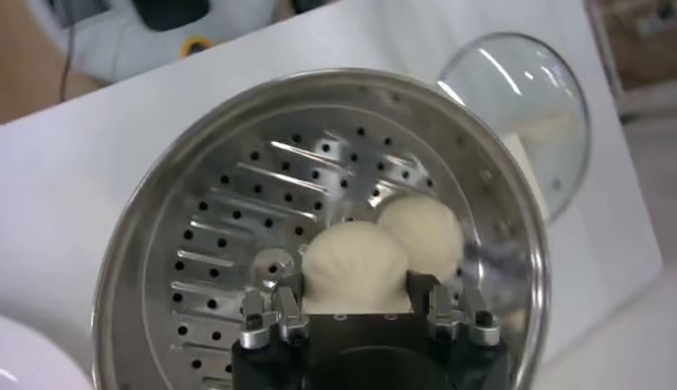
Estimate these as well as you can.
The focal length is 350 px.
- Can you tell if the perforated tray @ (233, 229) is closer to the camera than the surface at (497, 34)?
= yes
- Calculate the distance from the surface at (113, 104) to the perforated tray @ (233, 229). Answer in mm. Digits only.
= 229
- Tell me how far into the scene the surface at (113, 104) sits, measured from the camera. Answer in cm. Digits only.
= 36.6
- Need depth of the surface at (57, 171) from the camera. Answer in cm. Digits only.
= 35.4
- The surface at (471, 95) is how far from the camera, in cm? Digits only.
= 48.9
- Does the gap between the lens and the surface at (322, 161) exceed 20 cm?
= yes
